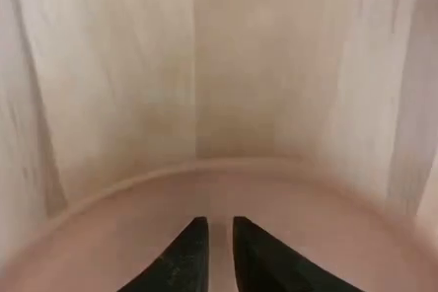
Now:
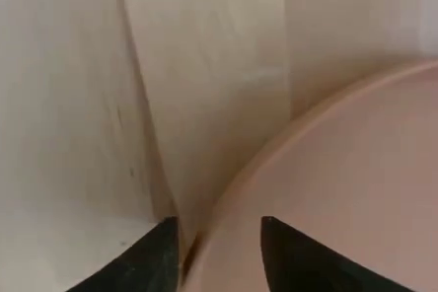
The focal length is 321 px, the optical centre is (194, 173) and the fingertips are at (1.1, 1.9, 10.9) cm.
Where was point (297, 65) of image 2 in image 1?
[205, 99]
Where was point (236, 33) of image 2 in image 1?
[141, 52]
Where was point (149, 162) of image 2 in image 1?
[43, 160]
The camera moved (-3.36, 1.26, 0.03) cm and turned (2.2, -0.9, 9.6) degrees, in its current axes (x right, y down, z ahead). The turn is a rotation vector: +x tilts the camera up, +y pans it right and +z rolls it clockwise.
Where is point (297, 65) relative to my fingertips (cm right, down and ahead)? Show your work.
Same point in image 1: (205, 99)
Lens distortion: small
Without the rotation = (205, 99) rotated by (-2.2, 0.9, -9.6) degrees = (199, 111)
Disparity in x = 199 - 297 = -98 px
Pixels from centre = 199 - 194 = 5 px
Depth = (focal length * move right - pixels from centre * move ahead) / disparity = (321 * (-3.36) - 5 * 0.03) / (-98) = (-1078.56 - 0.15) / (-98) = -1078.71 / (-98) = 11.0 cm
Right of the camera = (x - centre x) * depth / focal length = (297 - 194) * 11.0 / 321 = 3.5 cm
Down from the camera = (y - centre y) * depth / focal length = (65 - 173) * 11.0 / 321 = -3.7 cm
Offset = (right, down, depth) - fingertips = (3.5, -3.7, 11.0) - (1.1, 1.9, 10.9) = (2.4, -5.6, 0.1) cm
Between the fingers? no
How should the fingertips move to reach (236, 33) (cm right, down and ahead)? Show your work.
Same point in image 1: (141, 52)
Lens distortion: small
Without the rotation = (141, 52) rotated by (-2.2, 0.9, -9.6) degrees = (129, 76)
Disparity in x = 129 - 236 = -107 px
Pixels from centre = 129 - 194 = -65 px
Depth = (focal length * move right - pixels from centre * move ahead) / disparity = (321 * (-3.36) - (-65) * 0.03) / (-107) = (-1078.56 - (-1.95)) / (-107) = -1076.61 / (-107) = 10.1 cm
Right of the camera = (x - centre x) * depth / focal length = (236 - 194) * 10.1 / 321 = 1.3 cm
Down from the camera = (y - centre y) * depth / focal length = (33 - 173) * 10.1 / 321 = -4.4 cm
Offset = (right, down, depth) - fingertips = (1.3, -4.4, 10.1) - (1.1, 1.9, 10.9) = (0.2, -6.3, -0.8) cm
Between the fingers? no
